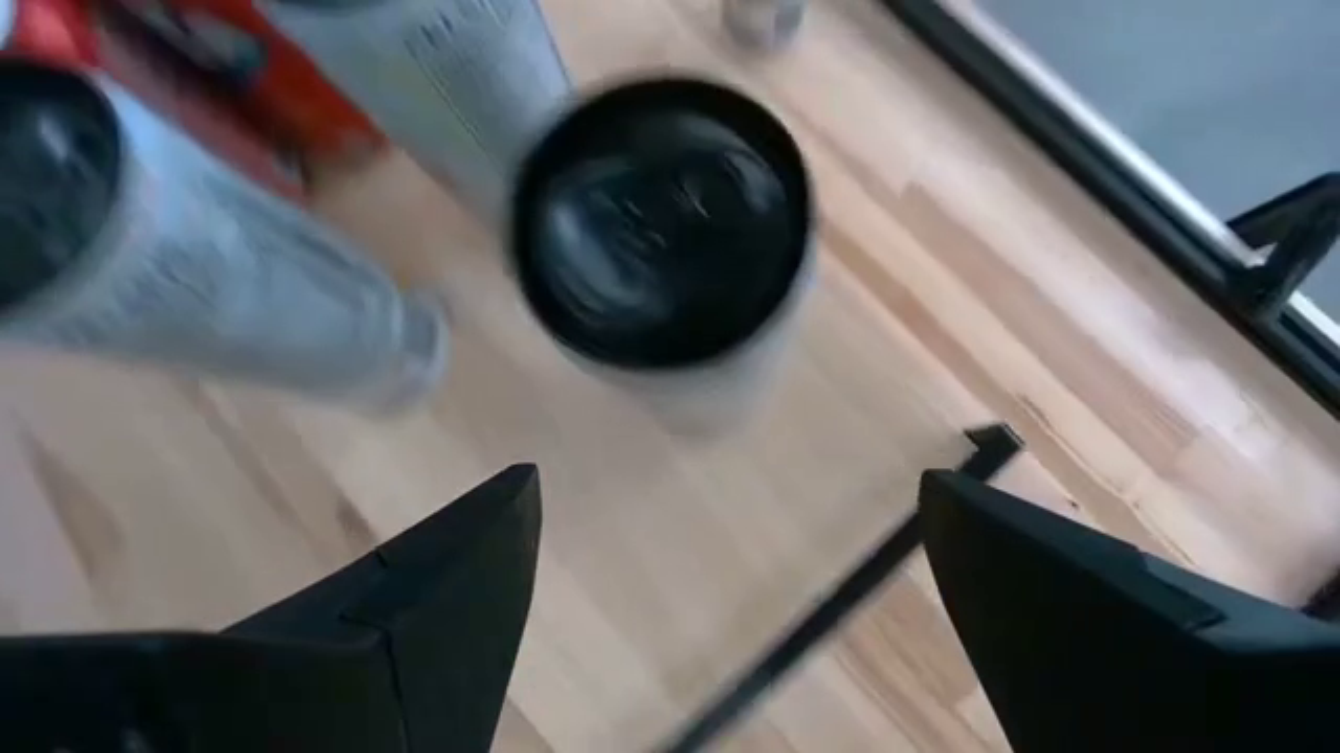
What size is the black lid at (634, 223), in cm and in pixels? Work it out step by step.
True span ~ 5.2 cm
Edges: (514, 223), (809, 223)
Span in pixels = 809 - 514 = 295 px
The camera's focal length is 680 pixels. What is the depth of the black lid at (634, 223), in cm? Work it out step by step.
Distance = focal length * true span / span in pixels = 680 * 5.2 / 295 = 12.0 cm
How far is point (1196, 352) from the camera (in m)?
0.398
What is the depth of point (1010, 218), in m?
0.418
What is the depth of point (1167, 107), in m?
1.297
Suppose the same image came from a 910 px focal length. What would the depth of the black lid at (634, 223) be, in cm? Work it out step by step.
Distance = focal length * true span / span in pixels = 910 * 5.2 / 295 = 16.0 cm
